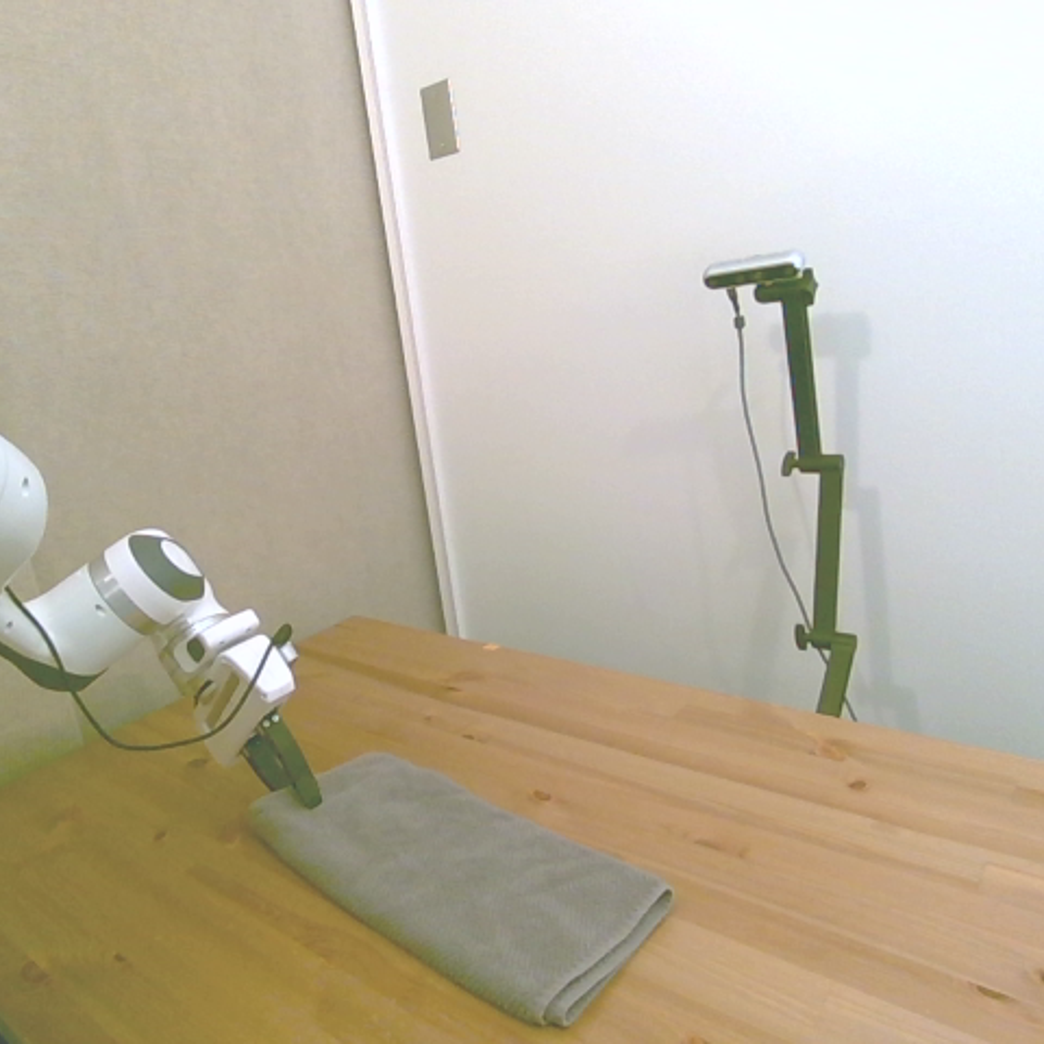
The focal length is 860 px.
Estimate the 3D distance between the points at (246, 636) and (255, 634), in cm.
0.9
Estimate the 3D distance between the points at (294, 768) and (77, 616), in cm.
25.7
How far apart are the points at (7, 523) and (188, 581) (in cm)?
23.9
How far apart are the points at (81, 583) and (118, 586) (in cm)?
3.9
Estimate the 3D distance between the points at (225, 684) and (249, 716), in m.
0.047
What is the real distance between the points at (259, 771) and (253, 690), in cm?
12.0
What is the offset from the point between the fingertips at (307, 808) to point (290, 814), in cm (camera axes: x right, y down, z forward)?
-2.0, 1.0, 0.8
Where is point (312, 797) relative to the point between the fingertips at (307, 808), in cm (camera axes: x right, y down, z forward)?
0.9, -1.8, -2.1
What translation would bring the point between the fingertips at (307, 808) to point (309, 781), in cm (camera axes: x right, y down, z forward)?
0.5, -3.2, -1.5
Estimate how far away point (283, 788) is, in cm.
91.0
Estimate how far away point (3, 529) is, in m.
0.630
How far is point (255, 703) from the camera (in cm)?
85.3
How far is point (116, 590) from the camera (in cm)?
81.8
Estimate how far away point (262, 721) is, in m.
0.873
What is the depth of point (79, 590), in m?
0.823
